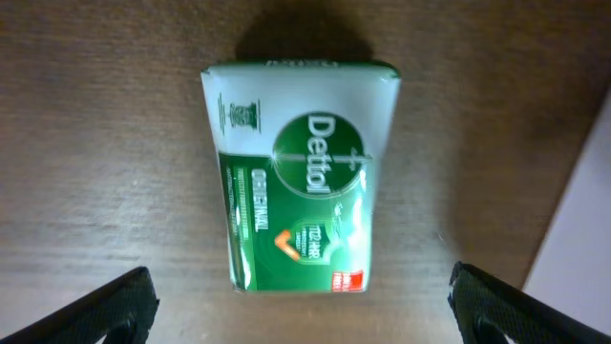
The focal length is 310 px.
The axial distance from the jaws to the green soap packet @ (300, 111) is 1.5 centimeters.
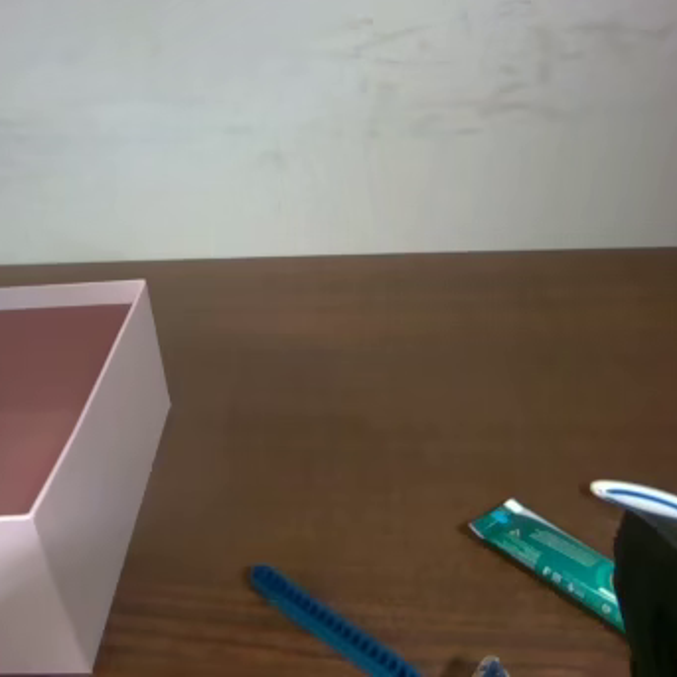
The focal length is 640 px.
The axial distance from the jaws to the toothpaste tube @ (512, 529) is 16.1 centimeters.
